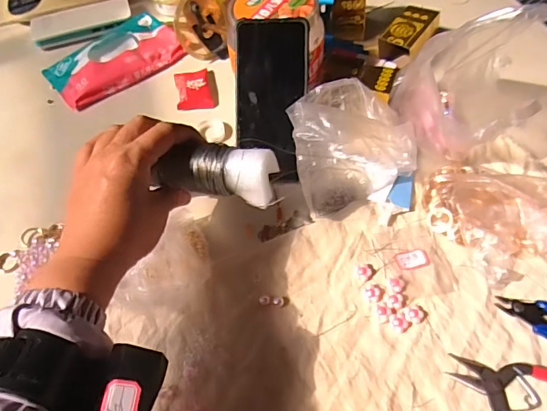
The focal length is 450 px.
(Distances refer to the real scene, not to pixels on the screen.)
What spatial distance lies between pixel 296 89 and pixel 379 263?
0.628ft

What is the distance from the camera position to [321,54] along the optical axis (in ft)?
1.683

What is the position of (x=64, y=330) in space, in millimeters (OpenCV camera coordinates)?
(-118, 71, 256)

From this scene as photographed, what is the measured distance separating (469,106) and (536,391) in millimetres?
269

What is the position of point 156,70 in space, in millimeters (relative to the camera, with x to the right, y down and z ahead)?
(-154, -177, 595)

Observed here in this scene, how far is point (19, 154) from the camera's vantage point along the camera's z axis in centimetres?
53.1

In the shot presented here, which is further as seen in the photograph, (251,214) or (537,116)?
(537,116)

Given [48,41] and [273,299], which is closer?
[273,299]

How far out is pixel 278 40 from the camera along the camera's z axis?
45.3cm

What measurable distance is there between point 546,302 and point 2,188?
55.1 cm

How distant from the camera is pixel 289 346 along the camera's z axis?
371mm

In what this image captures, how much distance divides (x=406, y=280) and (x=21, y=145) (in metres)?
0.462

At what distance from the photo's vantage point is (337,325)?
1.242ft

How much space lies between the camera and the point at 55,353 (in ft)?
0.821

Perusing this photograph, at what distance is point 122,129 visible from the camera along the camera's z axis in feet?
1.159

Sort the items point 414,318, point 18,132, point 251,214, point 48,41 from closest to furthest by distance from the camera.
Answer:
point 414,318 → point 251,214 → point 18,132 → point 48,41

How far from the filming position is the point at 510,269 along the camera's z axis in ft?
1.295

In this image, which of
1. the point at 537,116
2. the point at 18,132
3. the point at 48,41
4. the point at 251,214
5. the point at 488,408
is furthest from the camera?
the point at 48,41

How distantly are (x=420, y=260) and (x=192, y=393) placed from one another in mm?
223

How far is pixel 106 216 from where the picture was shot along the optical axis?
0.309 meters

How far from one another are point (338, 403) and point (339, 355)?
3.6 centimetres

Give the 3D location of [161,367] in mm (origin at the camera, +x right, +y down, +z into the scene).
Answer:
(-69, 100, 280)

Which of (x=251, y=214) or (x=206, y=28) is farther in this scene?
(x=206, y=28)
